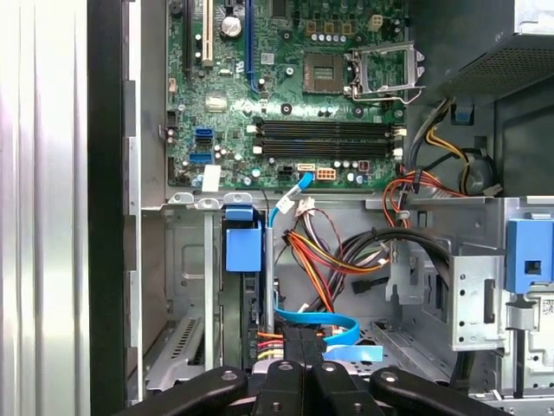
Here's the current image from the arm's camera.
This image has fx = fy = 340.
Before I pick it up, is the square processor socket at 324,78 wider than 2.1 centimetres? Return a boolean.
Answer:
true
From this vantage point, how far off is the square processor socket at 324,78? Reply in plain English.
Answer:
Along the camera's viewing axis, the square processor socket at 324,78 is 35.1 centimetres out.
